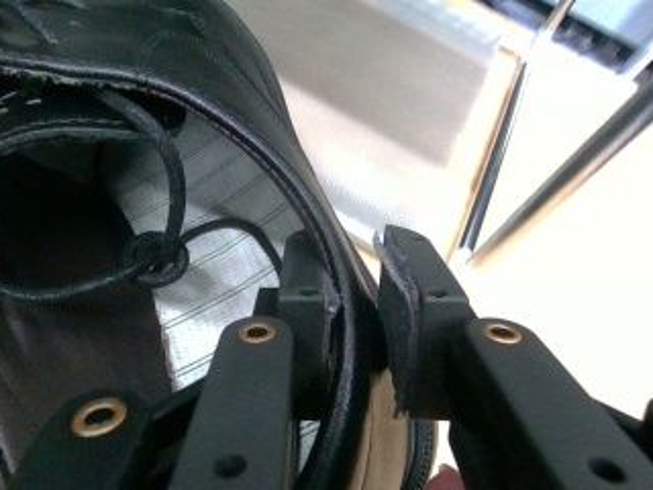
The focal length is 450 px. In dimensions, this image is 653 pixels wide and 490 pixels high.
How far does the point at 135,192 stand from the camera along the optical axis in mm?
191

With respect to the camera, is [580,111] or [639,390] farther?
[580,111]

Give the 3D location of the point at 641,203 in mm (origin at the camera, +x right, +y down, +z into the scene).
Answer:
(221, -29, 318)

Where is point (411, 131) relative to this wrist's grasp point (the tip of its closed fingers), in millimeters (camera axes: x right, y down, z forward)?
(49, -78, 170)

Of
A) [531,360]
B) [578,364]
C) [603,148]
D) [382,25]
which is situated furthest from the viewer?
[382,25]

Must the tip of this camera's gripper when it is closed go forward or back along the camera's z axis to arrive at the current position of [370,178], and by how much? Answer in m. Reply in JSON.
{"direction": "forward", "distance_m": 0.138}

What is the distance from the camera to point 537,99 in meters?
0.354

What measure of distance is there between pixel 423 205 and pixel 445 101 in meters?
0.103

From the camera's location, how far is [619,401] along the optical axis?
0.222 metres

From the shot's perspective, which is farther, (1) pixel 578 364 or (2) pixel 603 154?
(1) pixel 578 364

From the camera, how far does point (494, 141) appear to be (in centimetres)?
30.3

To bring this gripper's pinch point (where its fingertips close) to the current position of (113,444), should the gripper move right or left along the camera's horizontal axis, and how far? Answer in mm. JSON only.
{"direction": "left", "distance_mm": 30}

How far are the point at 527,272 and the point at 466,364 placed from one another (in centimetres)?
20.1

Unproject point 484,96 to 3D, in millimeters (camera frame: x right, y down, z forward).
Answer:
(116, -109, 331)

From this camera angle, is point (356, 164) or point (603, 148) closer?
point (603, 148)

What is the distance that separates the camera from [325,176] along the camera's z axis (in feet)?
0.789

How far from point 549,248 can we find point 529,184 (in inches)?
1.91

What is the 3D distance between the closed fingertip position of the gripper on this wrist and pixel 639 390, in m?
0.204

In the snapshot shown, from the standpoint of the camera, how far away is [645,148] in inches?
14.32

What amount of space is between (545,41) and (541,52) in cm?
1.5

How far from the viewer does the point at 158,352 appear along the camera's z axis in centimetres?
17.0

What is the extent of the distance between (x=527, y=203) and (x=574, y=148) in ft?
0.665

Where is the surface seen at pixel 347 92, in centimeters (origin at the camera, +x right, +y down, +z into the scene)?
(1.3, -9.7, 28.5)

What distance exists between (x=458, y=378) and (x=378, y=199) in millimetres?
179

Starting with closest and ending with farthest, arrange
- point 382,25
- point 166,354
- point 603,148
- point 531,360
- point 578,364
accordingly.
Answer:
point 531,360 < point 603,148 < point 166,354 < point 578,364 < point 382,25

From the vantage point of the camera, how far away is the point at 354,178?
24.6 cm

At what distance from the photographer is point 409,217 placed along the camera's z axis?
0.244 metres
